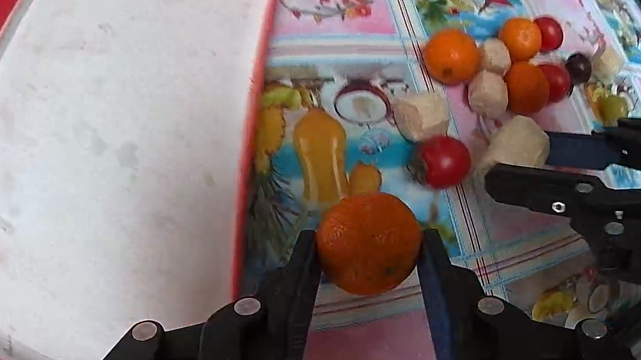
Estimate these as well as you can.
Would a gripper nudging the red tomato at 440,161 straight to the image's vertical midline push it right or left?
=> Left
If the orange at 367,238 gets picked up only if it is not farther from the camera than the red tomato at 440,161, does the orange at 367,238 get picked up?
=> Yes
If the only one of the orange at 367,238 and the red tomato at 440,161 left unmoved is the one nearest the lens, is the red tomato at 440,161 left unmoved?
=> No
